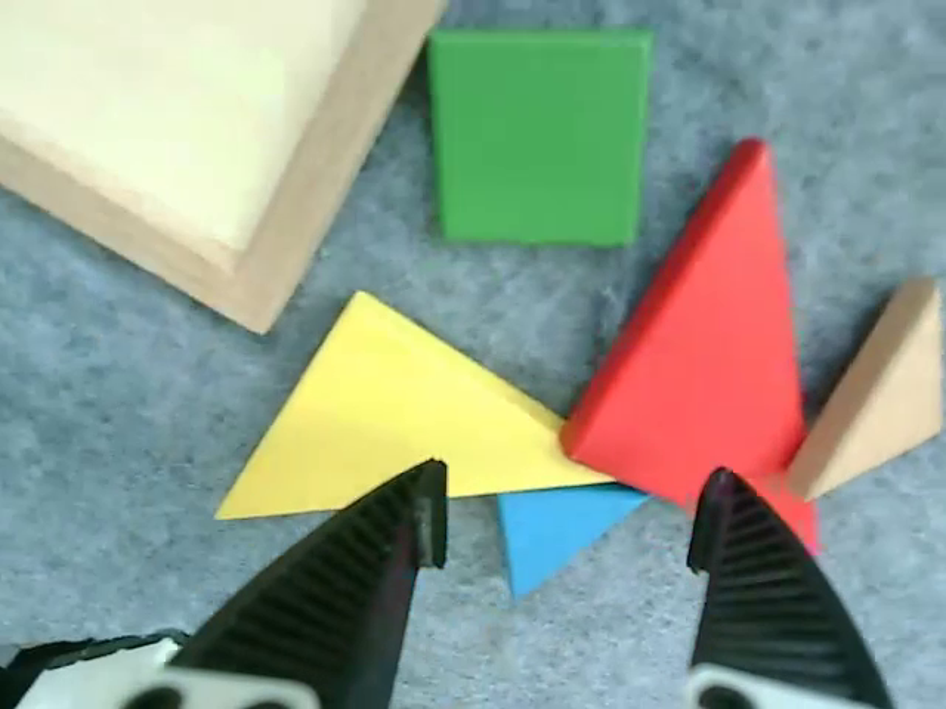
Q: How far is the small blue triangle located at (550, 525) from me, looking through this camera?
(A) 0.103 m
(B) 0.148 m
(C) 0.214 m
A: (B)
Q: The green square width?
(A) 0.021 m
(B) 0.013 m
(C) 0.057 m
(D) 0.035 m
A: (D)
Q: Work out how far the yellow triangle located at (386, 399) is from the small blue triangle located at (550, 525).
(A) 0.088 m
(B) 0.047 m
A: (B)
